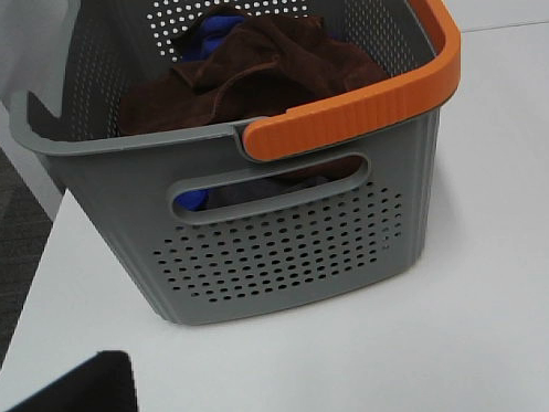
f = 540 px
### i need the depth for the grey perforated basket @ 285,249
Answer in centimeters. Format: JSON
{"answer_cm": 38.0}

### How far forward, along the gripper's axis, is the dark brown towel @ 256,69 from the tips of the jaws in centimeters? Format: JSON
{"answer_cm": 37.4}

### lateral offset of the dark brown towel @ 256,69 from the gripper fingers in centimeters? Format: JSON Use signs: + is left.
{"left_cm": 7.0}

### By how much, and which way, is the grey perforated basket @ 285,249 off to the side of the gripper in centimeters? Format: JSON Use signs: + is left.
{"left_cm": 4.0}

